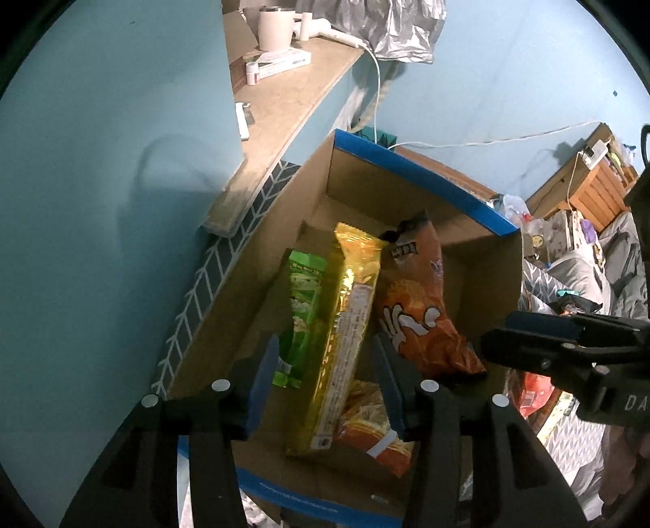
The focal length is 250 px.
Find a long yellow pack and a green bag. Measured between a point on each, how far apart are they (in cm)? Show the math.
Long yellow pack: at (344, 325), depth: about 18.1 cm
Green bag: at (303, 316), depth: about 20.4 cm
Offset across the image: about 3.2 cm
Depth offset = 20.4 - 18.1 = 2.3 cm
Distance = sqrt(offset across the image^2 + depth offset^2) = sqrt(3.2^2 + 2.3^2) = 3.9 cm
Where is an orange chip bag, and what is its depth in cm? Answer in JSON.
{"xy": [422, 316], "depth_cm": 18.7}
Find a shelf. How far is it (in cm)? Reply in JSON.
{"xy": [284, 106], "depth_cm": 32.9}
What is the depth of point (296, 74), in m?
0.376
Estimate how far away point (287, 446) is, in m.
0.195
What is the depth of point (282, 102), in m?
0.333
